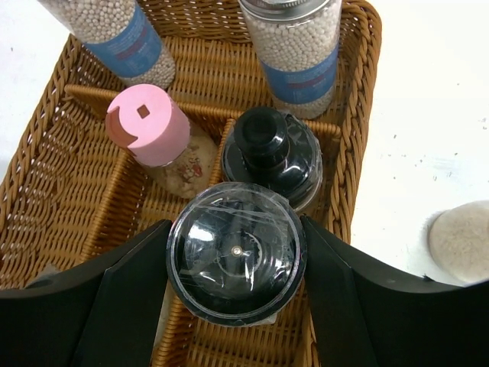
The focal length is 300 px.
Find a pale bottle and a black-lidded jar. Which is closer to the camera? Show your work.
Pale bottle: pixel (460, 241), depth ≈ 22.3 cm
Black-lidded jar: pixel (238, 264), depth ≈ 12.4 cm
Depths: 12.4 < 22.3
Closer to the camera: black-lidded jar
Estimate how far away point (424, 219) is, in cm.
25.4
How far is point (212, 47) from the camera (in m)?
0.327
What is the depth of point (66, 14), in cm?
21.4
